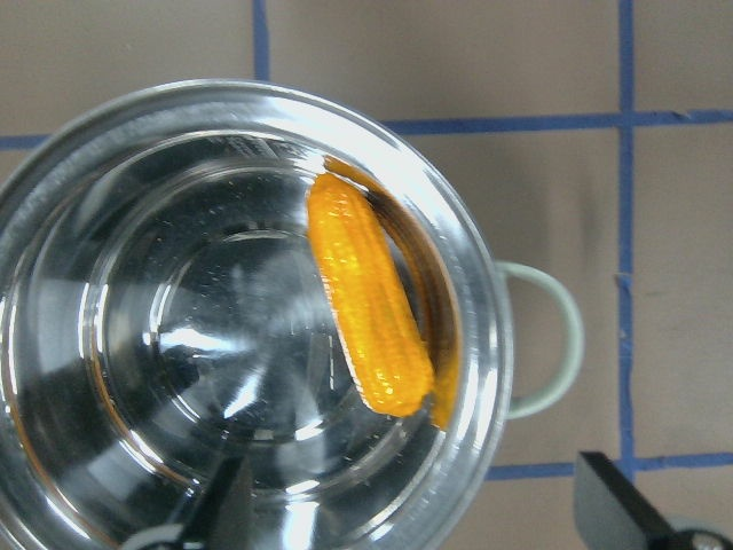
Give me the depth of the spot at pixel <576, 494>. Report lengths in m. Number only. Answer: 0.144
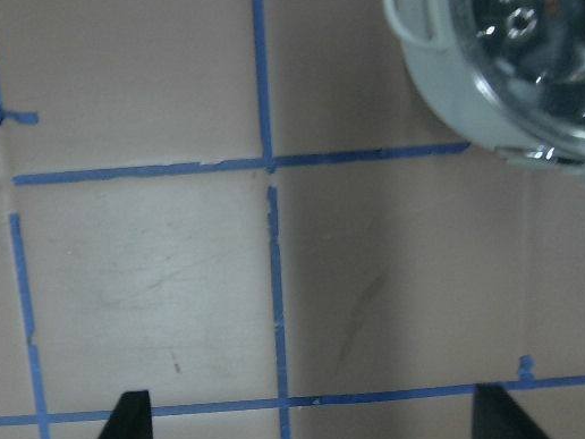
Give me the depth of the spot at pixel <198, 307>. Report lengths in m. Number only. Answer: 0.504
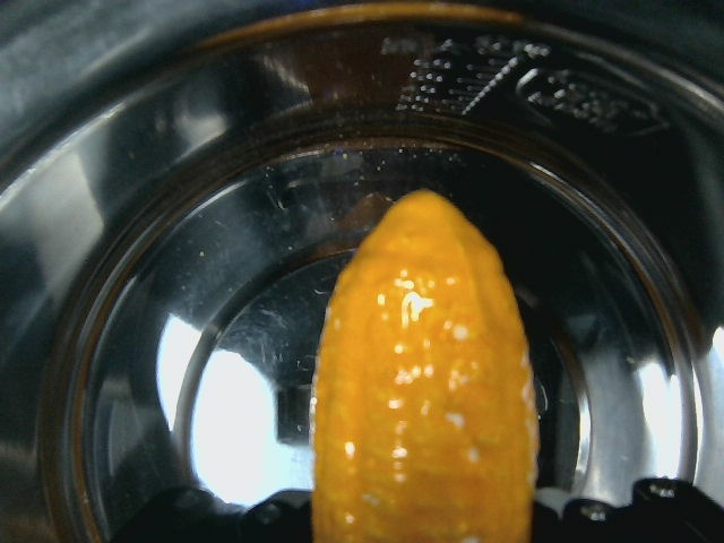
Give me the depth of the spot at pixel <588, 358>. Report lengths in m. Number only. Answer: 0.178
